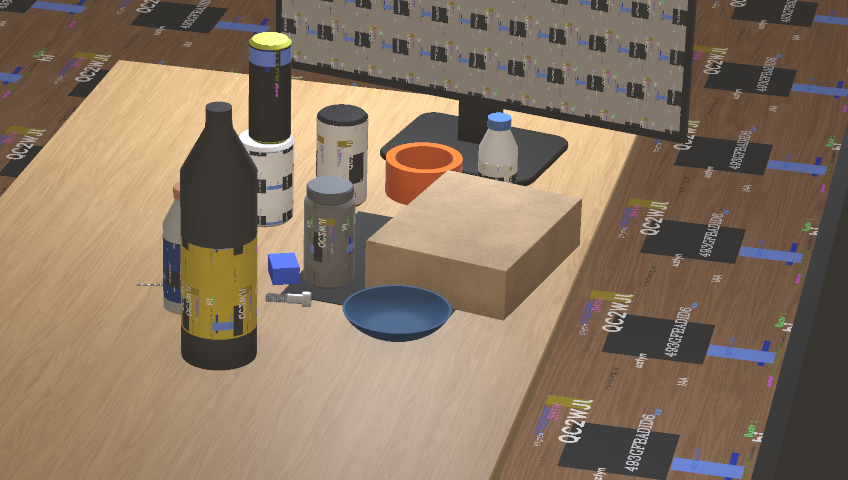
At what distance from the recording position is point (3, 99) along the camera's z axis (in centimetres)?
604.4

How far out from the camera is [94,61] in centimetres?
623.6

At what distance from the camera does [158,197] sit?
4.005 meters

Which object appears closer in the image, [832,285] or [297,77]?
[832,285]

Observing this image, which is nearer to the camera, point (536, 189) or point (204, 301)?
point (204, 301)

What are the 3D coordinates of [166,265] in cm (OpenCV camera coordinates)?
(-30.6, 3.0, 368.5)

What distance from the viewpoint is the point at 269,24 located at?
21.156ft

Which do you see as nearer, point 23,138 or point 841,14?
point 23,138

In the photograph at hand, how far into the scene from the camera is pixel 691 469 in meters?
4.781

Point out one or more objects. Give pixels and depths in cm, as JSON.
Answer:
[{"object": "monitor", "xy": [509, 64], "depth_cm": 408.8}, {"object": "can", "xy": [343, 146], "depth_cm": 394.6}]

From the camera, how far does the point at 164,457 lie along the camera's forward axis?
338.5cm

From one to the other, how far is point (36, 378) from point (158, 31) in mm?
2914

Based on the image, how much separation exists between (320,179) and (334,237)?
0.074 m

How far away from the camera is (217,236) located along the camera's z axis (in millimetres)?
3501

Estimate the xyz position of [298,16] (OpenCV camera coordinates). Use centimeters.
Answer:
(-17.0, -30.2, 419.2)

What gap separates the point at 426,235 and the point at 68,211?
49.8 centimetres

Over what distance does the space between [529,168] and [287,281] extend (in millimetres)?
465

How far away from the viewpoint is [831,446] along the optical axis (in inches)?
154.44
